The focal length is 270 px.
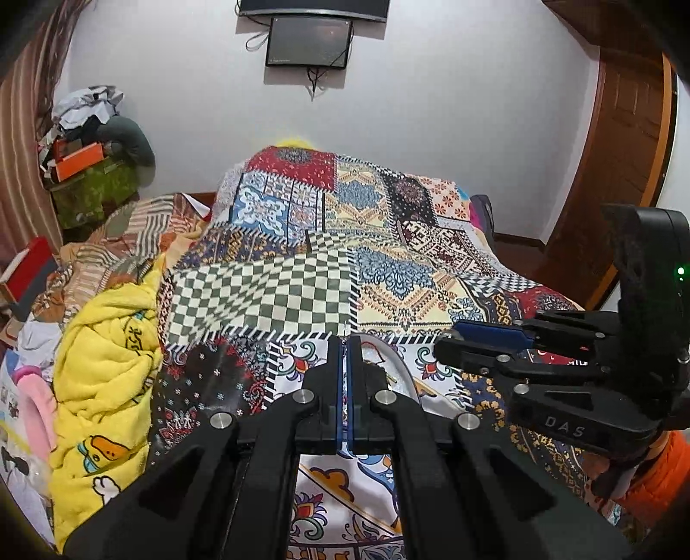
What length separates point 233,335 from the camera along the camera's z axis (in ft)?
0.80

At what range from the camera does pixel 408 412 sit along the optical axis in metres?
0.07

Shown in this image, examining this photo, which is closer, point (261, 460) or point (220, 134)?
point (261, 460)

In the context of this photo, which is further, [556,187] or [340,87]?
[556,187]

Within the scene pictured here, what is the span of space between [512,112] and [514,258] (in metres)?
1.06

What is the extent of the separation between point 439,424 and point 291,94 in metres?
1.46

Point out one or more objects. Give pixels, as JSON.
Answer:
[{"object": "yellow blanket", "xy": [103, 357]}]

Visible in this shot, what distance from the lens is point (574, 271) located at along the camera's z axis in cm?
141.8

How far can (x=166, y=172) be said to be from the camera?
1.23m

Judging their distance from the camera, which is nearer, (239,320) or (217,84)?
(239,320)

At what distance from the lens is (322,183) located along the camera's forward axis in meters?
0.67

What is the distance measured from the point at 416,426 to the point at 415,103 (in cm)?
154.1

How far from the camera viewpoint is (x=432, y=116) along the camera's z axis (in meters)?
1.24

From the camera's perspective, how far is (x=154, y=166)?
1185 millimetres

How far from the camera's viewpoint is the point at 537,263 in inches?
67.46

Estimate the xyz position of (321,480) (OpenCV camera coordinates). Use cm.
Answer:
(-2.0, 15.9, 16.2)

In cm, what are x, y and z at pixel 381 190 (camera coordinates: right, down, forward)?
(9.6, -24.0, 70.0)

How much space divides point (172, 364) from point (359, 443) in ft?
0.90
